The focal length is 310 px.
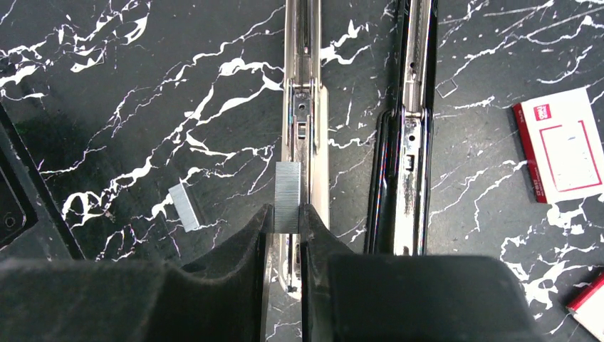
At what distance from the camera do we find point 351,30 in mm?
228

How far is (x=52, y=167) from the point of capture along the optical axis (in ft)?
0.836

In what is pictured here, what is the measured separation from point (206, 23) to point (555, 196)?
277 millimetres

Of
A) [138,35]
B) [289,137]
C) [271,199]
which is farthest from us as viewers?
[138,35]

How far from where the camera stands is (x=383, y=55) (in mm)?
224

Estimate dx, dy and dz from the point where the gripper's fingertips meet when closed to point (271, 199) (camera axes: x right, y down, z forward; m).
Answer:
(-0.015, 0.001, 0.080)

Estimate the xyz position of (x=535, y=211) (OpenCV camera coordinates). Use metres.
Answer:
(0.157, 0.025, 0.206)

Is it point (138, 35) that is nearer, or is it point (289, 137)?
point (289, 137)

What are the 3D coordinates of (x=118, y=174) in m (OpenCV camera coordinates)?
(-0.148, 0.001, 0.247)

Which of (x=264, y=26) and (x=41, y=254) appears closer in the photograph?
(x=264, y=26)

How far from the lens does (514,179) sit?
209 millimetres

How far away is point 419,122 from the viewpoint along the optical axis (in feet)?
0.635

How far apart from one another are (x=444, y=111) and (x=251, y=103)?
0.141m

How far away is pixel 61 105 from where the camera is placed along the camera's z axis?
25.6 cm

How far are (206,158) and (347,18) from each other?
0.149 meters

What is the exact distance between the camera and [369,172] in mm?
222

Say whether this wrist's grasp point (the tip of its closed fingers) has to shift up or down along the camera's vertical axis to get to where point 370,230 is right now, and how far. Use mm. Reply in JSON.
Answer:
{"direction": "down", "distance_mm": 22}

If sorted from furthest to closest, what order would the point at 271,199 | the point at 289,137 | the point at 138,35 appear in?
the point at 138,35 > the point at 271,199 > the point at 289,137

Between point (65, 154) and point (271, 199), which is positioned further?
point (65, 154)

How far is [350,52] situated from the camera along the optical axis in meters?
0.227

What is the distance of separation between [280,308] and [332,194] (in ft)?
0.301

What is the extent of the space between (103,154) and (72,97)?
5.8 cm

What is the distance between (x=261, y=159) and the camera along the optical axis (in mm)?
232

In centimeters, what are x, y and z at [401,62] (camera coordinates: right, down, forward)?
(6.5, -7.3, 20.1)

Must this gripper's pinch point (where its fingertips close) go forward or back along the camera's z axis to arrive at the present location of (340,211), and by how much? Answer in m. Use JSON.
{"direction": "forward", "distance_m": 0.074}

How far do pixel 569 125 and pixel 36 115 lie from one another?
1.319 ft

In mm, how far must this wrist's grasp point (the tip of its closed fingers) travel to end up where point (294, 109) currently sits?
81
